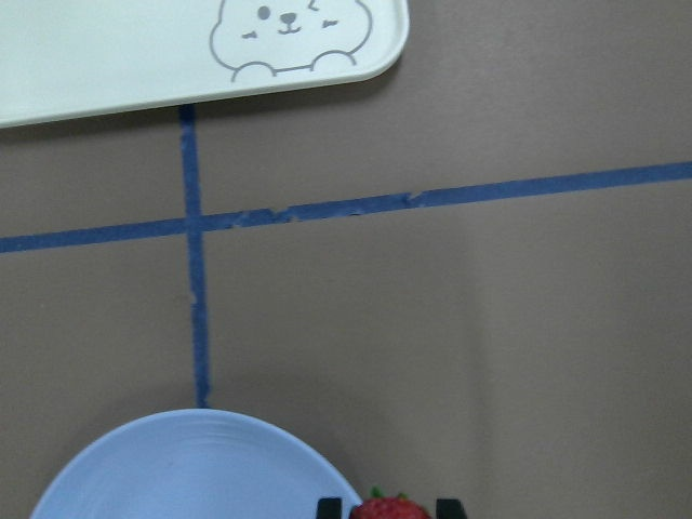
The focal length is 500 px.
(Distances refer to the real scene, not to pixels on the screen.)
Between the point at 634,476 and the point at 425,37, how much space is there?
27.3 centimetres

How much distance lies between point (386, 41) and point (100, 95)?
0.182 m

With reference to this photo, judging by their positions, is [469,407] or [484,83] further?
[484,83]

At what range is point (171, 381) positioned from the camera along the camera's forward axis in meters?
0.291

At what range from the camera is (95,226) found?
308mm

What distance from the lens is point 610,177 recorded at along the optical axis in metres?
0.282

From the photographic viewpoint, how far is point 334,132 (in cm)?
30.2

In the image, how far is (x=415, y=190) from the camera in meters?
0.292

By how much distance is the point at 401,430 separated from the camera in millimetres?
275

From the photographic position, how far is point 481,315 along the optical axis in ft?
0.916

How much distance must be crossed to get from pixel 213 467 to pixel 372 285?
0.135 m

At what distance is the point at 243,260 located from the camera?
29.7cm

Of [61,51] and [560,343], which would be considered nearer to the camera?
[560,343]

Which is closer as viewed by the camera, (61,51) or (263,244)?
(263,244)

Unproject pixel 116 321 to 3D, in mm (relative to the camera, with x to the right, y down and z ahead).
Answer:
(-138, 38, 299)

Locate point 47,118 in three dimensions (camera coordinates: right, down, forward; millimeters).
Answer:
(-188, -88, 313)

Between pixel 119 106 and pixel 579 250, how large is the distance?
11.33 inches
